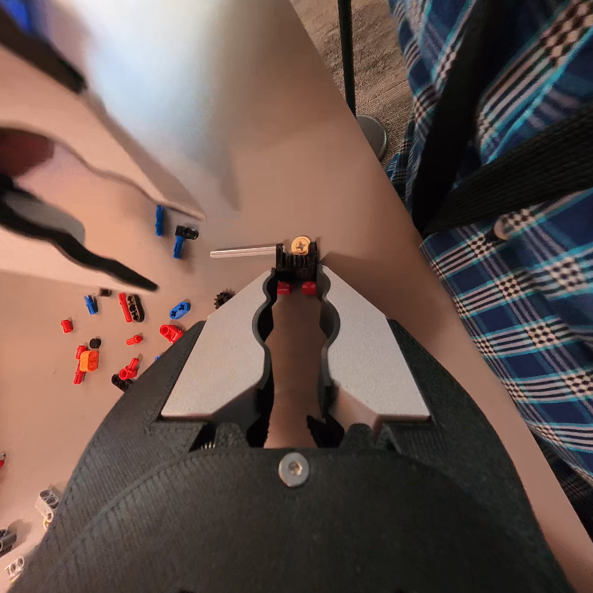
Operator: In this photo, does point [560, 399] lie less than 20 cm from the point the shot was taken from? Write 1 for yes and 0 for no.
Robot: 1
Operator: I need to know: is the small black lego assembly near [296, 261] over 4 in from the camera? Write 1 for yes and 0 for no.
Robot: 1
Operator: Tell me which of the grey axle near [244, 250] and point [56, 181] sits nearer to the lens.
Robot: grey axle near [244, 250]
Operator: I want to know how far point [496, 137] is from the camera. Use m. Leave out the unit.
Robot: 0.08
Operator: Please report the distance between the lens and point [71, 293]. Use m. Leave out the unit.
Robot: 0.21
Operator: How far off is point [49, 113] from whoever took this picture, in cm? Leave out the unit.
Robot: 9
